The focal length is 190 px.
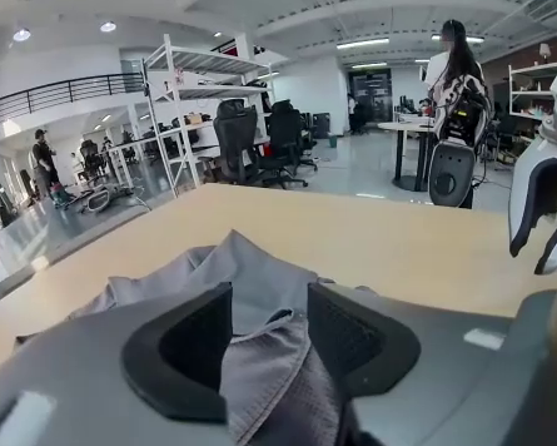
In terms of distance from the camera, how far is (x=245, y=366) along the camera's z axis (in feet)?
0.47

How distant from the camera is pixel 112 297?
223 millimetres

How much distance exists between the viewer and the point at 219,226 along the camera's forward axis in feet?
1.32

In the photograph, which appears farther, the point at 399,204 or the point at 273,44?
the point at 273,44

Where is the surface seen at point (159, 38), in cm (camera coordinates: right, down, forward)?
(-430.9, -657.1, 409.1)

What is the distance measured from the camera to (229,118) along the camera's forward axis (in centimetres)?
148.3

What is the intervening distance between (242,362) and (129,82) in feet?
30.40

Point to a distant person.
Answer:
[456,83]

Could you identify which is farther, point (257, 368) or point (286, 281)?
point (286, 281)

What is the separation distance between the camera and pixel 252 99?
3.01 metres

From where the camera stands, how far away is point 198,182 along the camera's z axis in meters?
1.92

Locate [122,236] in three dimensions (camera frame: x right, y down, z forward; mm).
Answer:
(-393, 46, 396)

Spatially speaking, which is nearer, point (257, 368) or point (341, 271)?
point (257, 368)

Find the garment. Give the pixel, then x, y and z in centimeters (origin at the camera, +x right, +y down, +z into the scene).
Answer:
(245, 271), at (-4.4, 6.7, 25.8)

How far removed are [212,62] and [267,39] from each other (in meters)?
2.29

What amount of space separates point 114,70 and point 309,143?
798.8 cm

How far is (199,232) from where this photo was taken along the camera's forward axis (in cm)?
38.8

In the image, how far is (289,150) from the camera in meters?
2.12

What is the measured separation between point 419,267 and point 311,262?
0.516ft
